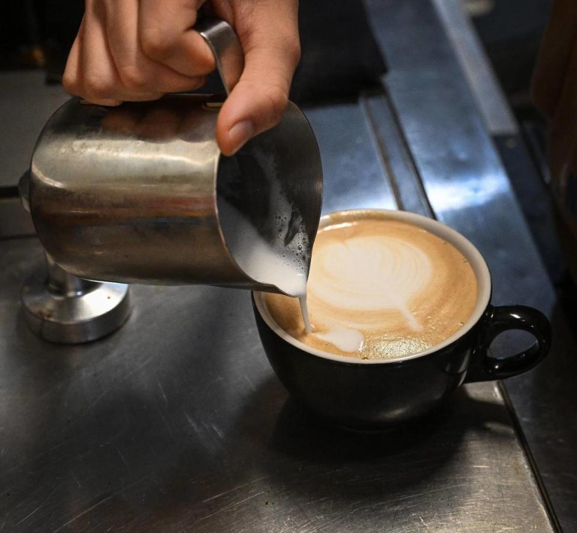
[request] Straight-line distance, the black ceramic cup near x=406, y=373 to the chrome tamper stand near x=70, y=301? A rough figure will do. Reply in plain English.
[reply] The distance of the black ceramic cup near x=406, y=373 from the chrome tamper stand near x=70, y=301 is about 0.19m.
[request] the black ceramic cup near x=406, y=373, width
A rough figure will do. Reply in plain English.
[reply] The estimated width of the black ceramic cup near x=406, y=373 is 0.12m.
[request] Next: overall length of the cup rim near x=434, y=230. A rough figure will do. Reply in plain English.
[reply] The estimated length of the cup rim near x=434, y=230 is 0.11m.
